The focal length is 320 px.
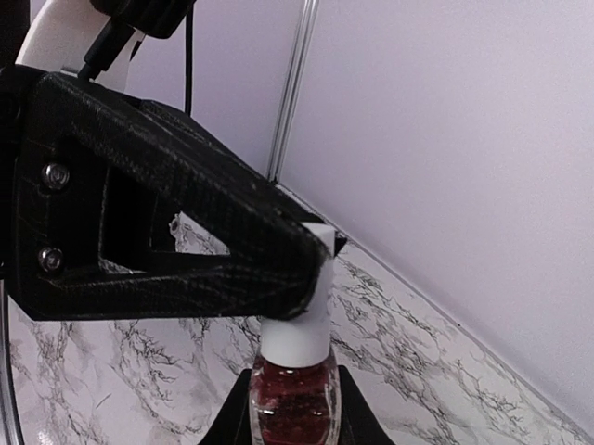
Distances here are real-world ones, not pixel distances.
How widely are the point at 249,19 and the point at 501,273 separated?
0.78m

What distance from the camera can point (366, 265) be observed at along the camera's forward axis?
0.67 metres

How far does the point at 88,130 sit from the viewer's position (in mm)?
60

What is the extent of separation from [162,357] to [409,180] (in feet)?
1.85

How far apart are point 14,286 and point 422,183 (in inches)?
25.87

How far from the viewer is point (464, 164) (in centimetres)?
53.5

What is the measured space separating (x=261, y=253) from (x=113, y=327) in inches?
17.73

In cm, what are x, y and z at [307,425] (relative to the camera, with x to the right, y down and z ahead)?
(0.4, 4.7, 6.2)

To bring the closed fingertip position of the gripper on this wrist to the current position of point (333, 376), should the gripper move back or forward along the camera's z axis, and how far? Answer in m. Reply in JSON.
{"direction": "back", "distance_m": 0.023}

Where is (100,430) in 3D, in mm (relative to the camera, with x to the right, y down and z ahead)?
(-220, 247, 273)

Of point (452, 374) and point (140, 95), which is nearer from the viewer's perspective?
point (452, 374)

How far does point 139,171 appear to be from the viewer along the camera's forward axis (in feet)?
0.20

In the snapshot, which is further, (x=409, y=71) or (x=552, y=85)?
(x=409, y=71)

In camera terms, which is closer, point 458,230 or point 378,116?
point 458,230

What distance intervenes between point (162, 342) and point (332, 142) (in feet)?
1.97

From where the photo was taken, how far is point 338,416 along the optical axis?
2.61 inches

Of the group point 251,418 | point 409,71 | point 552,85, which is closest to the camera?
point 251,418

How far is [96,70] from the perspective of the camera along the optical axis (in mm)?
91

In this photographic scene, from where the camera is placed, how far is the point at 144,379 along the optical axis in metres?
0.35

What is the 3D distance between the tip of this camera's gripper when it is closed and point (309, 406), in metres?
0.03

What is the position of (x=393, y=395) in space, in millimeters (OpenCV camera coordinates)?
(154, 258, 404)

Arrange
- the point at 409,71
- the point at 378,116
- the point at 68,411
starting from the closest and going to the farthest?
the point at 68,411
the point at 409,71
the point at 378,116

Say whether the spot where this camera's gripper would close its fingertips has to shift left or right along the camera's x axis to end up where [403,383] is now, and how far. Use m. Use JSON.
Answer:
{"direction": "right", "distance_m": 0.174}

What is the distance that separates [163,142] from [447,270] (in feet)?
2.13

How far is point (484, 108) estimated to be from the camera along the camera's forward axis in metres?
0.48

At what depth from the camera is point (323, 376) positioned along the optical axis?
0.224 feet

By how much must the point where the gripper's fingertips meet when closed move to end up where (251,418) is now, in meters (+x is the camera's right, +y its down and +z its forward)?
(-0.010, -0.004, -0.028)
